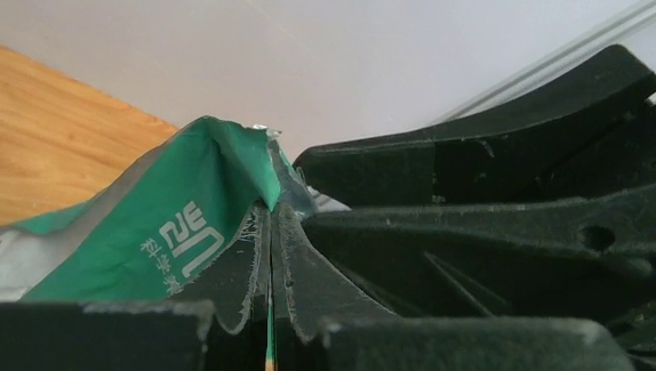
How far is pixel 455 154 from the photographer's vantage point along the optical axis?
17.5 cm

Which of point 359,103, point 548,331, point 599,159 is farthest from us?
point 359,103

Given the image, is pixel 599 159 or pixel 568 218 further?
pixel 599 159

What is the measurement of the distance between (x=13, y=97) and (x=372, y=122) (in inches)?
23.27

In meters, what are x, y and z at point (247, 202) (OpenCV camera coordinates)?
(-0.024, 0.005, 0.143)

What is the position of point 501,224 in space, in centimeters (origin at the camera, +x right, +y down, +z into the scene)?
(4.7, 1.0, 14.3)

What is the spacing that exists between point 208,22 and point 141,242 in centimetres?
50.9

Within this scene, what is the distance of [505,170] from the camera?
18.1 centimetres

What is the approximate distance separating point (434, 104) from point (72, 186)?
0.64 meters

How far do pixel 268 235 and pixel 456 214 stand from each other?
0.06m

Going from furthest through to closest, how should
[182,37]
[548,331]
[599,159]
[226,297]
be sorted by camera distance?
[182,37], [599,159], [226,297], [548,331]

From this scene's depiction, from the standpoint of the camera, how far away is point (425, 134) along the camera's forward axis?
175mm

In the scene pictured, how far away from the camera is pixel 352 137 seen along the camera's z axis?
0.94 m

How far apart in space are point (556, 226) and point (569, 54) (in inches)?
33.76

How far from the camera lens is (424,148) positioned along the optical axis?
0.565 ft

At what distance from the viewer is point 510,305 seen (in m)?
0.15

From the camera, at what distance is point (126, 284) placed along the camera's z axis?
15.3 centimetres

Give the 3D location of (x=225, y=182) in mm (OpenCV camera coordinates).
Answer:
(-31, -1, 148)

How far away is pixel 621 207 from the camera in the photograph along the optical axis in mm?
141

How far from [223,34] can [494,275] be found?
557 mm

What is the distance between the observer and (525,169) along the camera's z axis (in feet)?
0.60

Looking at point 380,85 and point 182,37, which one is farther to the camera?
point 380,85
